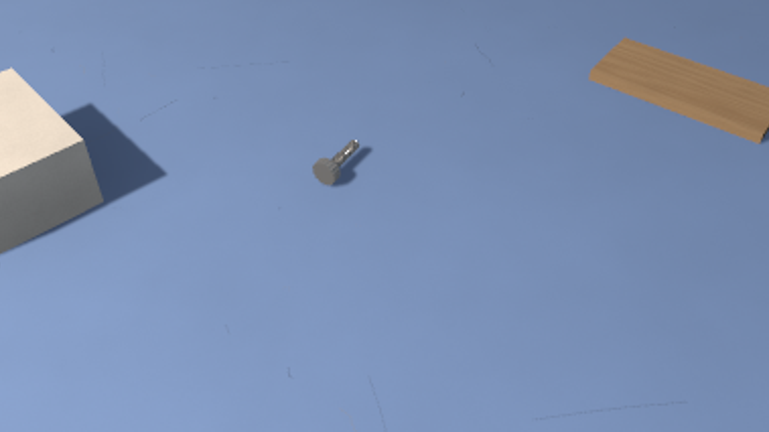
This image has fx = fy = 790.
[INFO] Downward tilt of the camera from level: 44°
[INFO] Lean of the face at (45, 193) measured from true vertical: 0°
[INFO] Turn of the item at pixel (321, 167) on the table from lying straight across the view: 58°
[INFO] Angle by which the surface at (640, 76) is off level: 1°
